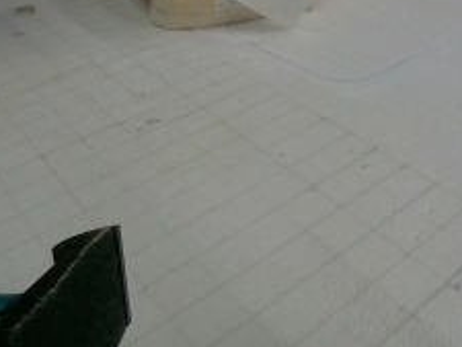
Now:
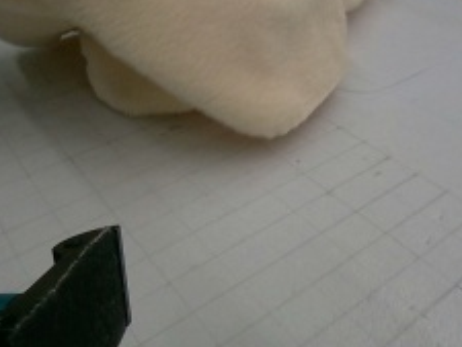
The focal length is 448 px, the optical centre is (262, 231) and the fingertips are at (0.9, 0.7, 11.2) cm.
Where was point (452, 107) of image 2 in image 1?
[441, 95]
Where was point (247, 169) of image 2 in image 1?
[227, 164]
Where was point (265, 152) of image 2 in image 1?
[247, 147]
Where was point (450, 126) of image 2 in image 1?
[439, 115]
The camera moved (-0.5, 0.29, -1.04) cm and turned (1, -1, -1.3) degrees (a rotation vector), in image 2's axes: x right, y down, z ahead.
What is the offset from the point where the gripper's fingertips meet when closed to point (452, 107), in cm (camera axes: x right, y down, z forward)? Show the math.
Same point in image 1: (441, 95)
Lens distortion: small
Corrected for the turn = (441, 95) rotated by (-1, 1, 1.3) degrees = (452, 107)
Disparity in x = 452 − 452 = 0 px, too small to triangulate
Depth ≈ 28.9 cm
Right of the camera = (x − centre x) × depth ÷ focal length = (452 − 262) × 28.9 ÷ 448 = 12.3 cm
Down from the camera = (y − centre y) × depth ÷ focal length = (107 − 231) × 28.9 ÷ 448 = -8.0 cm
Offset = (right, down, depth) − fingertips = (12.3, -8.0, 28.9) − (0.9, 0.7, 11.2) = (11.4, -8.7, 17.7) cm
Between the fingers? no
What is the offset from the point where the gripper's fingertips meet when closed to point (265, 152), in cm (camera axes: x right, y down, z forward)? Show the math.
Same point in image 1: (247, 147)
Lens distortion: small
Corrected for the turn = (247, 147) rotated by (-1, 1, 1.3) degrees = (257, 155)
Disparity in x = 257 − 265 = -8 px, too small to triangulate
Depth ≈ 25.6 cm
Right of the camera = (x − centre x) × depth ÷ focal length = (265 − 262) × 25.6 ÷ 448 = 0.2 cm
Down from the camera = (y − centre y) × depth ÷ focal length = (152 − 231) × 25.6 ÷ 448 = -4.5 cm
Offset = (right, down, depth) − fingertips = (0.2, -4.5, 25.6) − (0.9, 0.7, 11.2) = (-0.7, -5.2, 14.4) cm
Between the fingers? no
